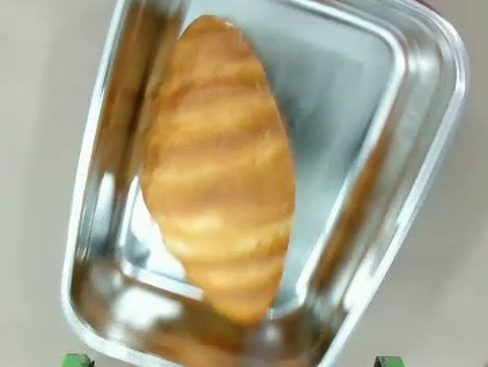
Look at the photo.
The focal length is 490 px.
The estimated width of the bread is 2.5 inches.
The estimated depth of the bread from the camera is 7.6 inches.
